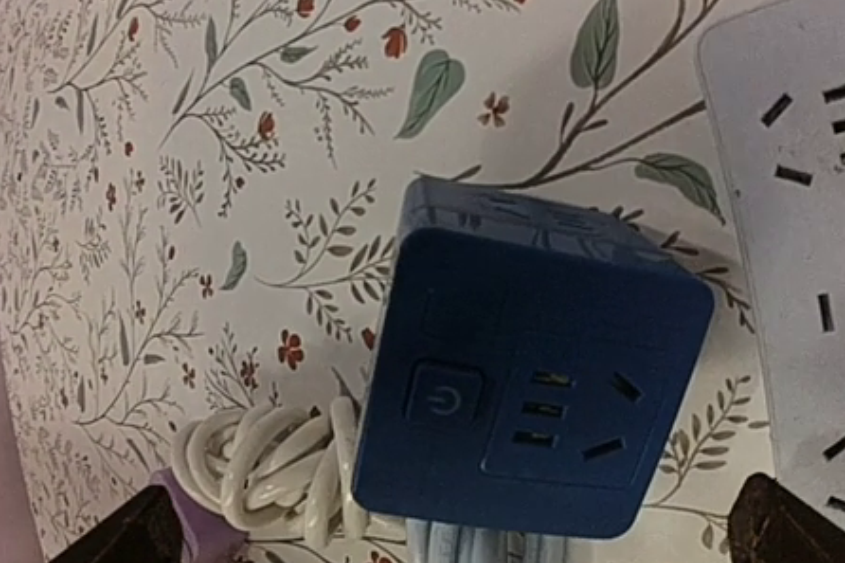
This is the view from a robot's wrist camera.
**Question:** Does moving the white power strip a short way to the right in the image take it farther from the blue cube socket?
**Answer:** Yes

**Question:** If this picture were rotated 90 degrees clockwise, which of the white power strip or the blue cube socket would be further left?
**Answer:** The blue cube socket

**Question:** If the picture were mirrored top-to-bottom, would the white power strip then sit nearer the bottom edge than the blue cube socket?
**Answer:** Yes

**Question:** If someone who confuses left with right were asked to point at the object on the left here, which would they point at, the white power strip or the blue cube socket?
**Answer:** The white power strip

